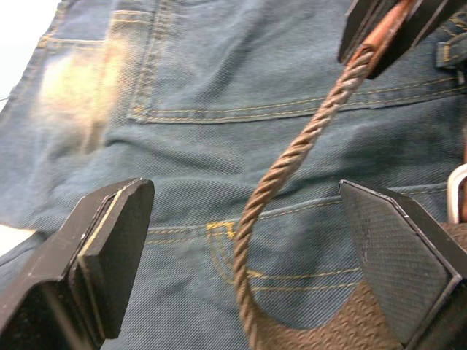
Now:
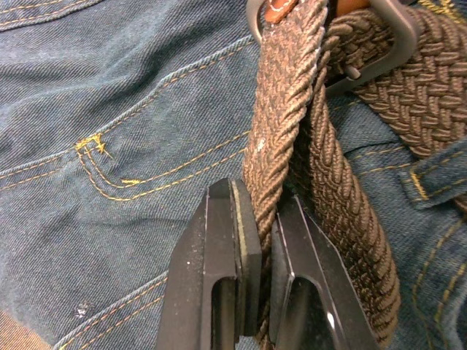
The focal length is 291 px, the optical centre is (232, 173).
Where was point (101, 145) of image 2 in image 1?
[232, 233]
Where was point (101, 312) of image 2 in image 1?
out of view
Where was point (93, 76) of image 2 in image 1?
[237, 175]
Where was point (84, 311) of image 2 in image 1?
out of view
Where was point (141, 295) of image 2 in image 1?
out of view
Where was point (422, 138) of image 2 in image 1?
out of view
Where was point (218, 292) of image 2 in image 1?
on the gripper
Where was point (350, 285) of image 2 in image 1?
on the gripper
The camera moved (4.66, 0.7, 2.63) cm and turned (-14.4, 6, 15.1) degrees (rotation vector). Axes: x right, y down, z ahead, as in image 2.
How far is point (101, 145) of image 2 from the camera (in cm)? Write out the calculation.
Match in image 1: (232, 233)
Lens distortion: small
With the camera's turn undone = (232, 233) rotated by (14.4, -6, -15.1) degrees = (208, 162)
Disparity in x = 208 - 101 = 107 px
Pixels from centre = 208 - 232 = -24 px
Depth = (focal length * move right - pixels from centre * move ahead) / disparity = (291 * 4.66 - (-24) * 2.63) / 107 = (1356.06 - (-63.12)) / 107 = 1419.18 / 107 = 13.3 cm
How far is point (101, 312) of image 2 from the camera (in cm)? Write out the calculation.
Match in image 1: out of view, so can't triangulate
Depth by eye ~ 13.1 cm
